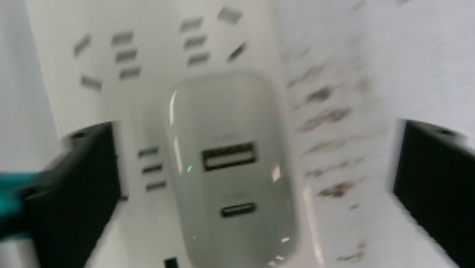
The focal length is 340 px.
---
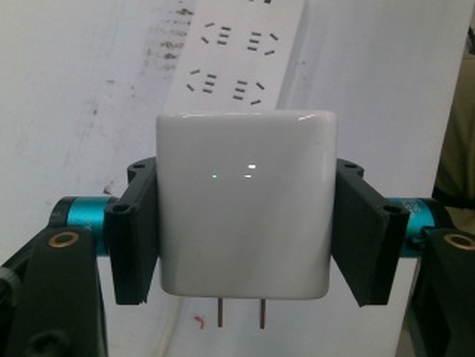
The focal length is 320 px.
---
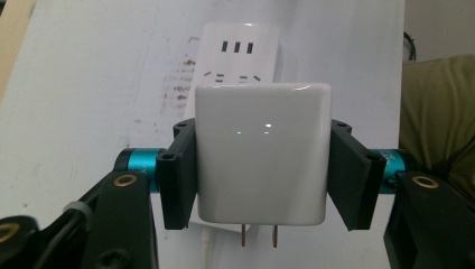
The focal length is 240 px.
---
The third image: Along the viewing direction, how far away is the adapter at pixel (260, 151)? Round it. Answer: 9 centimeters
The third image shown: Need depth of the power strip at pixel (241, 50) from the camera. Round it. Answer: 26 centimeters
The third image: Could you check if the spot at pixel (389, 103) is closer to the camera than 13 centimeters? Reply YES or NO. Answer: NO
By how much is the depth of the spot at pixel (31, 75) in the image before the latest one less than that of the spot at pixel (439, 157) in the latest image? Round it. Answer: 7 centimeters
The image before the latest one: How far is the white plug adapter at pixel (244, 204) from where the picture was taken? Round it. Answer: 9 centimeters
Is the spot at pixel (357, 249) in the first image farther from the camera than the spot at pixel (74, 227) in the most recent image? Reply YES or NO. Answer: YES
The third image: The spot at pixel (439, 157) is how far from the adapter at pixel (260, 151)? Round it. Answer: 41 centimeters
